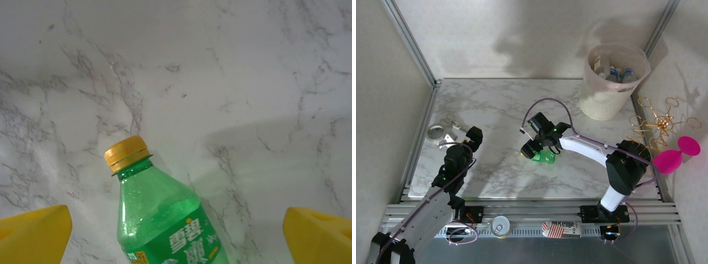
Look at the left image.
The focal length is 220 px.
How far ahead of the fingertips is the glossy green bottle at x=159, y=220, measured along the gripper's pointing direction? Roughly is fine.
-> 3cm
What left/right and up/down correction puts the glossy green bottle at x=159, y=220 dead ahead of the jaws?
A: left 1cm, down 3cm
B: left 1cm, up 3cm
-> A
